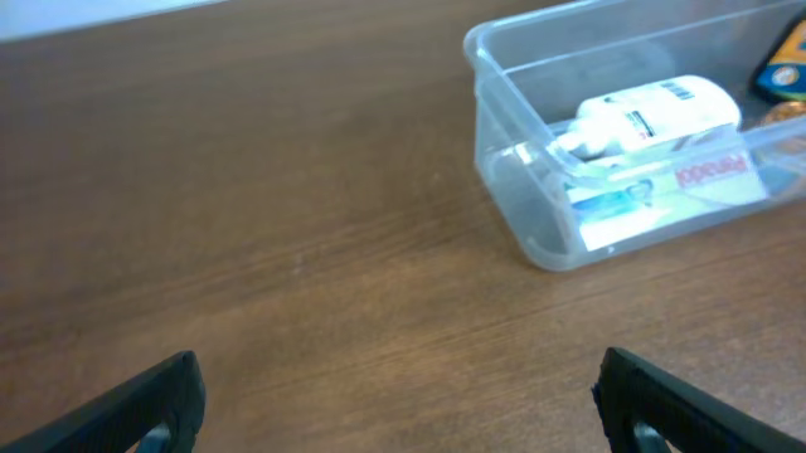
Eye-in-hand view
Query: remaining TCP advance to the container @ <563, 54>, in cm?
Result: 22.7 cm
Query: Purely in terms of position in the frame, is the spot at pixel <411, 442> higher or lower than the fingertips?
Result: lower
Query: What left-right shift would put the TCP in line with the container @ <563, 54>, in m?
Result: 0.107 m right
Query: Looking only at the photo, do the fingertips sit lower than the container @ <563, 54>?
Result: yes
